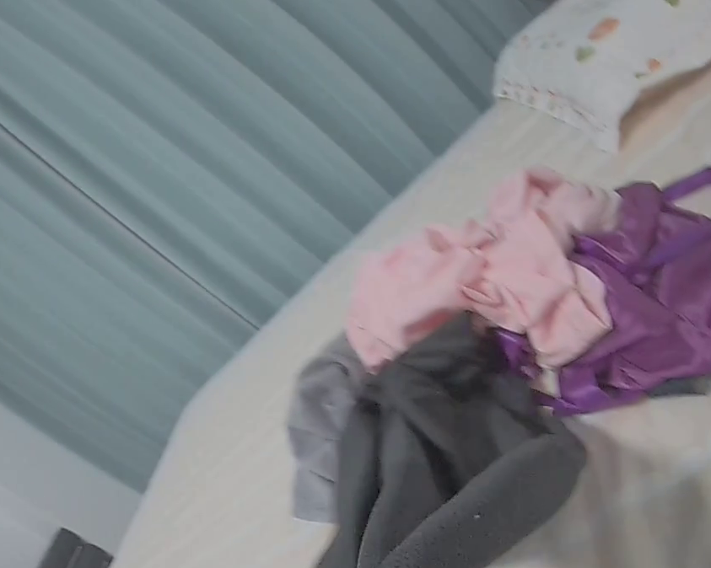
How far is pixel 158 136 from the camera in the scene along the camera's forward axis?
1.473 metres

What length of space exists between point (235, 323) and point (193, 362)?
325 mm

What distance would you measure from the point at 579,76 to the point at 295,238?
47.25 inches

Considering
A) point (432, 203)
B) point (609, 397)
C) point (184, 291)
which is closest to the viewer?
point (609, 397)

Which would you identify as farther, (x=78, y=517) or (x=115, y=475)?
(x=115, y=475)

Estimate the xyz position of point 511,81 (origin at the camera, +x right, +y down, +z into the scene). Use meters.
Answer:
(0.340, -0.458, 0.925)

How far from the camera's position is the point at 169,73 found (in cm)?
137.7

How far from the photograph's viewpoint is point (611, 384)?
25.7 cm

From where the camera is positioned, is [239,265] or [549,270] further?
[239,265]

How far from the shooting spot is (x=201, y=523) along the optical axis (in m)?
0.670

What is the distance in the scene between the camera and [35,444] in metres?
2.151

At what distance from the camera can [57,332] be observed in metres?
1.883

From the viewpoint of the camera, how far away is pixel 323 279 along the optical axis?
3.996ft

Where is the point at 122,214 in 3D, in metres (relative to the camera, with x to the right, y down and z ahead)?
(-0.900, -0.297, 1.605)

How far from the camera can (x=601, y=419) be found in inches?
10.30

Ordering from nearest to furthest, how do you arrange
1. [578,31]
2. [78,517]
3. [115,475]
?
1. [578,31]
2. [78,517]
3. [115,475]

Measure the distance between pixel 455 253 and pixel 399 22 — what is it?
4.037 ft

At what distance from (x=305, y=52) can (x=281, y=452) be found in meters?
1.226

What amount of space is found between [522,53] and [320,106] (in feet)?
2.453

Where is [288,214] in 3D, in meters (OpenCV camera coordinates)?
(-0.237, -0.252, 1.581)

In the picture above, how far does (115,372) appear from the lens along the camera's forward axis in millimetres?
1963

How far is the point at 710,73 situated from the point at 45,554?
121.54 inches

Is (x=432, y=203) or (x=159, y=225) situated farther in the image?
(x=159, y=225)
